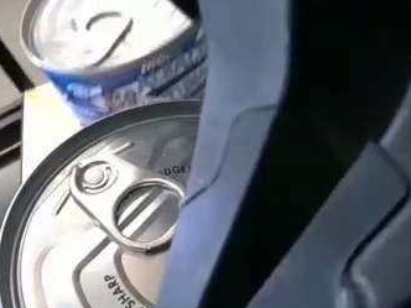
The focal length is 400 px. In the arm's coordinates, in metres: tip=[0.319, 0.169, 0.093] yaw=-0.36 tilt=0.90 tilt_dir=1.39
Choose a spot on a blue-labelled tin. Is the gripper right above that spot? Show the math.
Blue-labelled tin: pixel (108, 44)
Going straight down, the gripper lands at: (191, 283)
Gap right in the image ≈ -0.030 m
Gap up in the image ≈ 0.108 m
Image right, in the arm's axes = (cos(yaw), sin(yaw)) = (cos(-0.36), sin(-0.36)) = (0.936, -0.352)
Image up, in the arm's axes = (-sin(yaw), cos(yaw)) = (0.352, 0.936)
Move = gap right × image right + gap up × image up = -0.030 × (0.936, -0.352) + 0.108 × (0.352, 0.936) = (0.010, 0.112) m
Goal = tip + move = (0.319, 0.169) + (0.010, 0.112) = (0.329, 0.281) m
Distance to move = √(0.010² + 0.112²) = 0.112 m
Lined up (within 0.02 m)? 0.112 ≥ 0.02, so no
